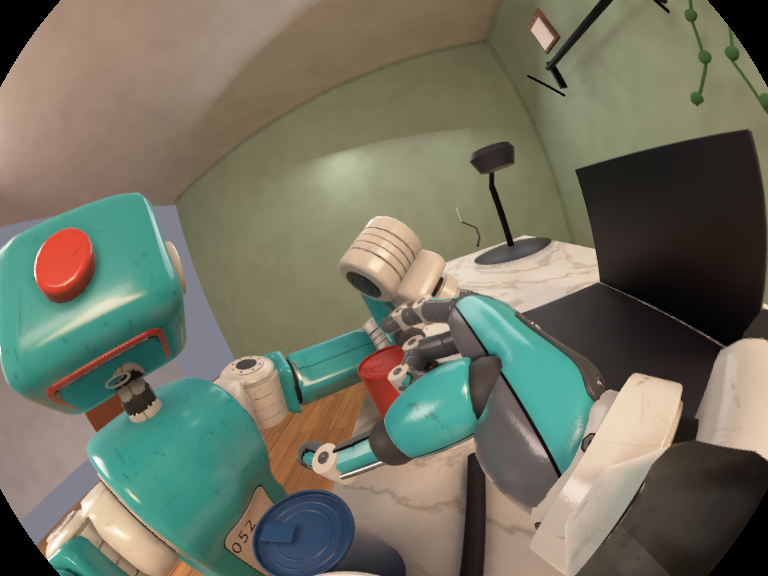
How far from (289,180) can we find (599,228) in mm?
2755

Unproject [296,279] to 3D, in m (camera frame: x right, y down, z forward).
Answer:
(-0.957, -0.093, 2.747)

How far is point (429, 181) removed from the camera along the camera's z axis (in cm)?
229.4

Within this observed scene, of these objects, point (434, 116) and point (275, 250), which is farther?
point (275, 250)

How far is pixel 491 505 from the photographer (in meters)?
0.143

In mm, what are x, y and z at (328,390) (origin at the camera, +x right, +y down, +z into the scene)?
(-77, 141, 336)

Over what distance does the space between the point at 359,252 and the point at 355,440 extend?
161 millimetres

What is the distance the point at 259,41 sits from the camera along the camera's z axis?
1116 mm

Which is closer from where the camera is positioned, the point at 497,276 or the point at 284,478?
the point at 497,276

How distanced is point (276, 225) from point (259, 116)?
124.1 centimetres

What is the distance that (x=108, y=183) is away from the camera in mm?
1431

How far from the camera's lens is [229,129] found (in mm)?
2055

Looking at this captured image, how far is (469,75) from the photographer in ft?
6.324

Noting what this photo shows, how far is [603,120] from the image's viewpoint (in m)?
1.035

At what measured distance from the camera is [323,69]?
1784 millimetres

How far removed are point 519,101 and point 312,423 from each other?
3.395m

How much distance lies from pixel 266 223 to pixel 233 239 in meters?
0.539

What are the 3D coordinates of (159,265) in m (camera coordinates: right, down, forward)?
(-0.133, -0.013, 0.114)

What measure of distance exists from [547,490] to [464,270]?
931 mm

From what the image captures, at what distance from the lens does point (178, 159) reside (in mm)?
1988

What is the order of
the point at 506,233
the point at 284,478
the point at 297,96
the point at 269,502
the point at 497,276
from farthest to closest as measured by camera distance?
the point at 297,96
the point at 284,478
the point at 506,233
the point at 497,276
the point at 269,502

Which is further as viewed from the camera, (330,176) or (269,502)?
(330,176)

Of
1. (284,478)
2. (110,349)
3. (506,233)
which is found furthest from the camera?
(284,478)
